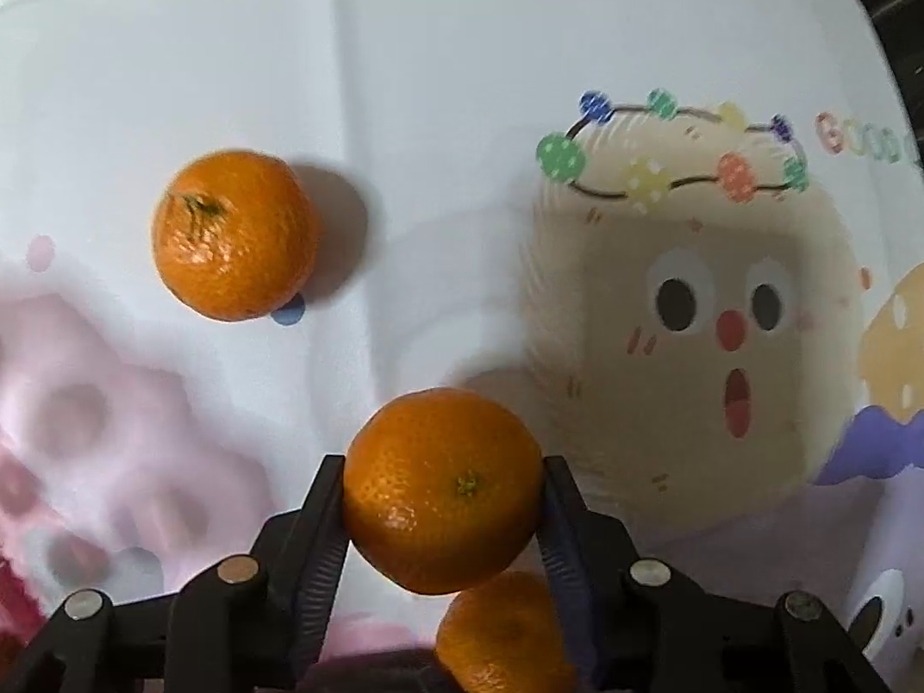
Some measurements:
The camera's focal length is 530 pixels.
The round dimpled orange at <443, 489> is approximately 4.1 centimeters in width.
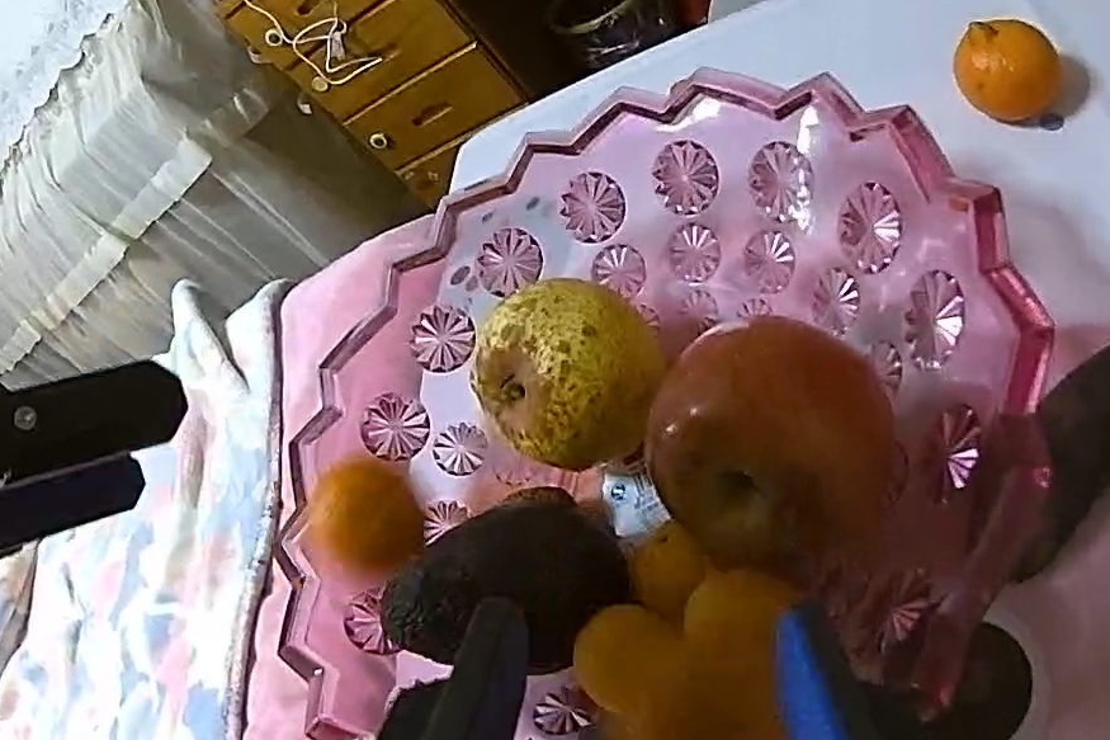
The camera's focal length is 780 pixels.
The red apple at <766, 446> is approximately 7.0 centimeters in width.
